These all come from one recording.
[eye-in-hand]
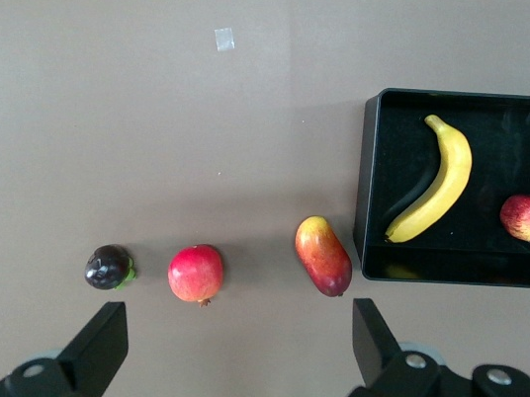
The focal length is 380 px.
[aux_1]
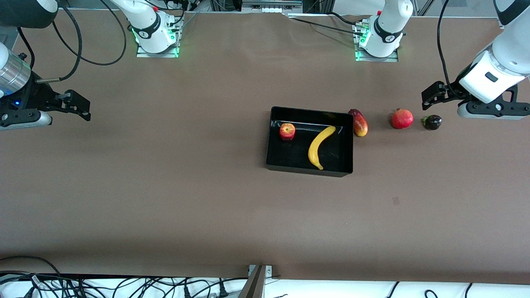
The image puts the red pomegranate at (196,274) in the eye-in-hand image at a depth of 52.1 centimeters.
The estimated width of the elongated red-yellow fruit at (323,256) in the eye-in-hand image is 6.3 centimeters.
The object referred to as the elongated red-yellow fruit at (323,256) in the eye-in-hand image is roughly 11.4 centimeters long.
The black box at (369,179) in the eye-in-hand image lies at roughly 48.0 centimeters from the camera.
